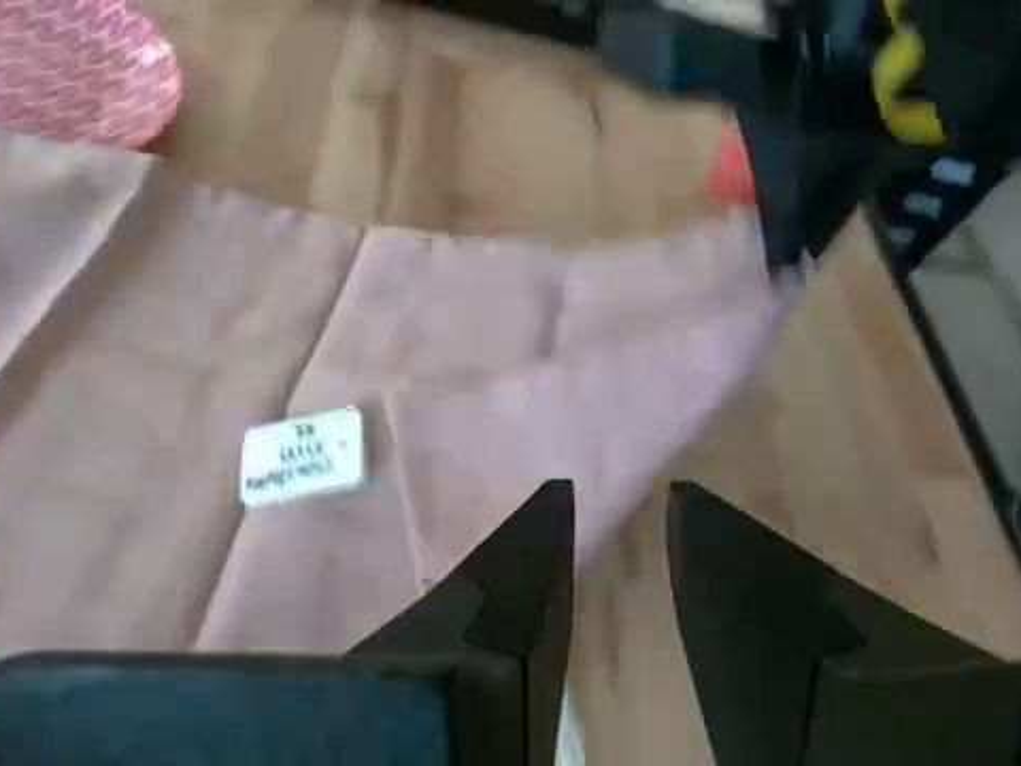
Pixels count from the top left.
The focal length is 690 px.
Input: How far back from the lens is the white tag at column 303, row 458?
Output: Roughly 11 in.
